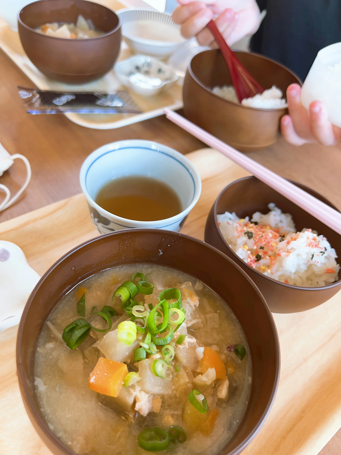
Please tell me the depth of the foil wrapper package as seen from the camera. Roughly 401 millimeters
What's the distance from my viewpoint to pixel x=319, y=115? Roughly 363 millimeters
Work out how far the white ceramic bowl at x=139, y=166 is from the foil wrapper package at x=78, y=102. Roughly 111 millimeters
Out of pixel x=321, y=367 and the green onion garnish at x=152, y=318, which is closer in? The green onion garnish at x=152, y=318
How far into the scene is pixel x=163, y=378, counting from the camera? Roughly 234 millimeters
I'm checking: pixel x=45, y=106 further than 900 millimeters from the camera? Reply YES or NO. NO
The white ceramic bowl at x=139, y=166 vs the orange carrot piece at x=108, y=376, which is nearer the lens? The orange carrot piece
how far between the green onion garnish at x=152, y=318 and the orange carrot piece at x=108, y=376 Roughly 37 millimeters
